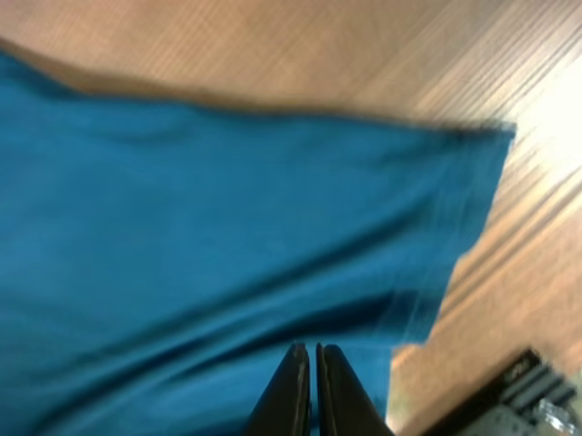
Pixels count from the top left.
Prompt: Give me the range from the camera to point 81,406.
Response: The camera is 35.4 cm from point 81,406.

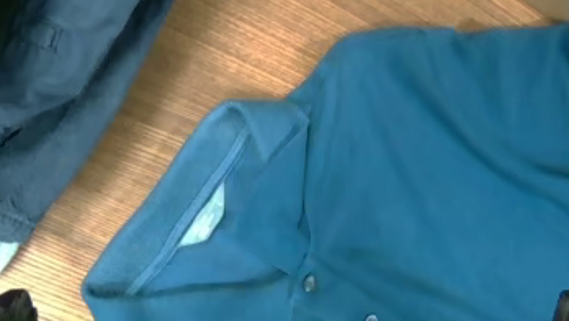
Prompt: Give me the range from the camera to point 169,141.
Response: The camera is 36.4 cm from point 169,141.

